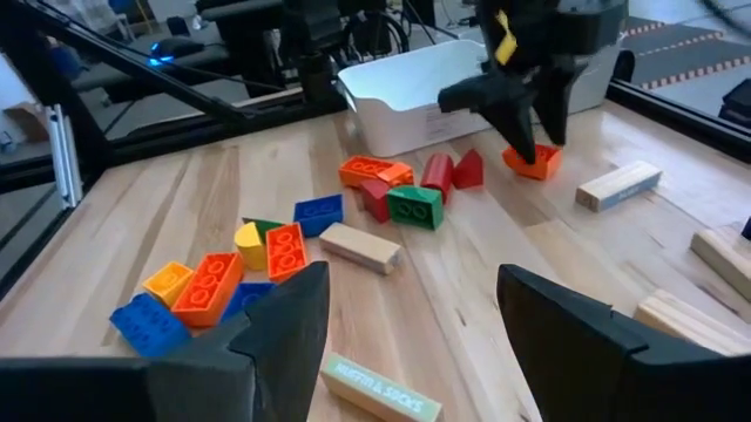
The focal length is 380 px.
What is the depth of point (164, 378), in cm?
3.8
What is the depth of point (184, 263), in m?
0.373
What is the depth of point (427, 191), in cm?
34.6
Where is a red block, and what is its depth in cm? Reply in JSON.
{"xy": [467, 170], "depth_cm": 39.1}
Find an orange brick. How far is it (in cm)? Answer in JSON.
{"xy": [202, 303], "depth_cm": 29.1}
